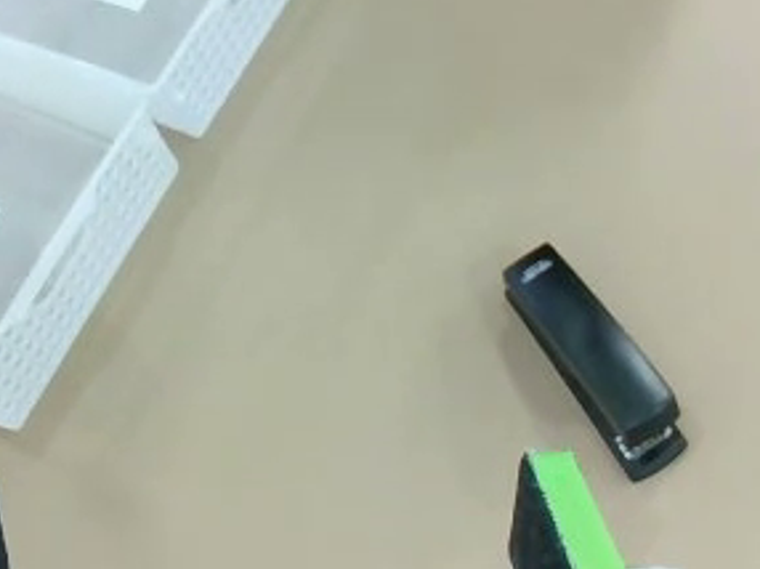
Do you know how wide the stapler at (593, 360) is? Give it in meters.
0.034 meters or so.

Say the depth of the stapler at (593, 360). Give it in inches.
Approximately 15.9 inches.

